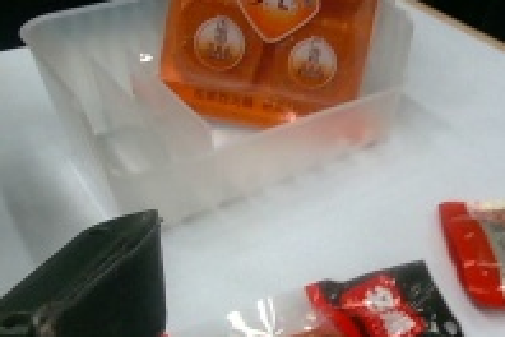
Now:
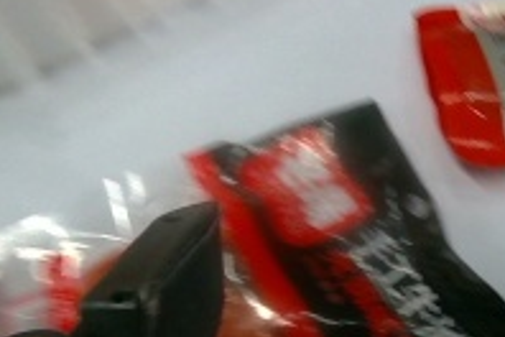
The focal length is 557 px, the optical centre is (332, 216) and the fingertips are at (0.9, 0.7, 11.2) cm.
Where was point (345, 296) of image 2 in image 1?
out of view
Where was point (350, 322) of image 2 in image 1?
out of view
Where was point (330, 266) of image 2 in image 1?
out of view
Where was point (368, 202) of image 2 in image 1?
[423, 323]
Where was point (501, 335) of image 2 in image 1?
out of view
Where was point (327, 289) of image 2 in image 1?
out of view
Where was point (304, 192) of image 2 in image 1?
[383, 315]
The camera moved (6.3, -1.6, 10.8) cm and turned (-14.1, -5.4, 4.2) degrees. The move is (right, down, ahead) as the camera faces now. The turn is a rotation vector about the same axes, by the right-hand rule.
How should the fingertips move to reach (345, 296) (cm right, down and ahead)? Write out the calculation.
In image 1: out of view, so can't triangulate
Depth ~ 15.7 cm
Right of the camera = (x - centre x) * depth / focal length = (345 - 332) * 15.7 / 557 = 0.4 cm
Down from the camera = (y - centre y) * depth / focal length = (296 - 216) * 15.7 / 557 = 2.3 cm
Offset = (right, down, depth) - fingertips = (0.4, 2.3, 15.7) - (0.9, 0.7, 11.2) = (-0.5, 1.6, 4.5) cm
Is that point where the fingertips would close? no
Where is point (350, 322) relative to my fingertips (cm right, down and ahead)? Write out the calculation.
In image 1: out of view, so can't triangulate
Depth ~ 15.3 cm
Right of the camera = (x - centre x) * depth / focal length = (350 - 332) * 15.3 / 557 = 0.5 cm
Down from the camera = (y - centre y) * depth / focal length = (322 - 216) * 15.3 / 557 = 2.9 cm
Offset = (right, down, depth) - fingertips = (0.5, 2.9, 15.3) - (0.9, 0.7, 11.2) = (-0.4, 2.2, 4.1) cm
Is that point where the fingertips would close? no
